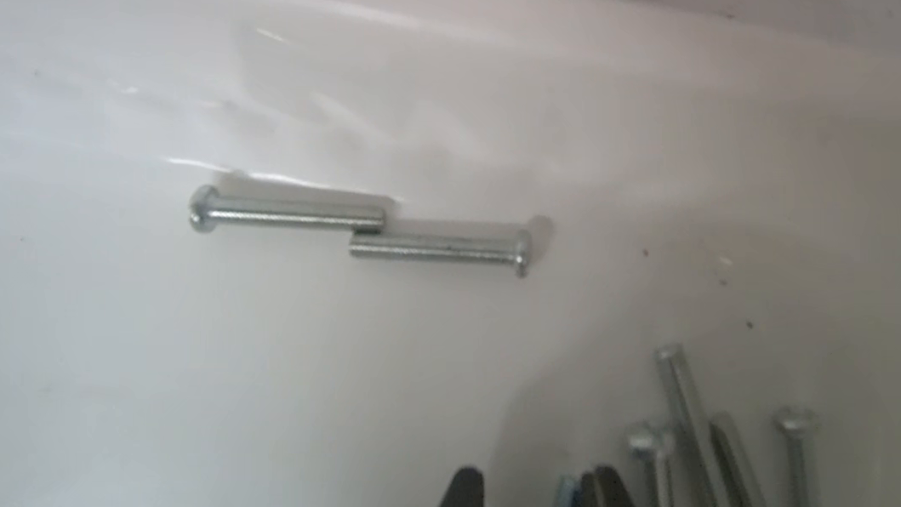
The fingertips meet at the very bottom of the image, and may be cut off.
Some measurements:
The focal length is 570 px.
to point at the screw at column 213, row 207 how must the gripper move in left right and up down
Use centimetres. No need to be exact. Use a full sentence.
Getting the TCP in line with the screw at column 213, row 207 takes 6 cm to the left and 4 cm up.

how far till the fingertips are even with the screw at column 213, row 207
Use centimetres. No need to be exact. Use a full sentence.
Depth-wise, along the approach, the screw at column 213, row 207 lies in front of the fingers by 3 cm.

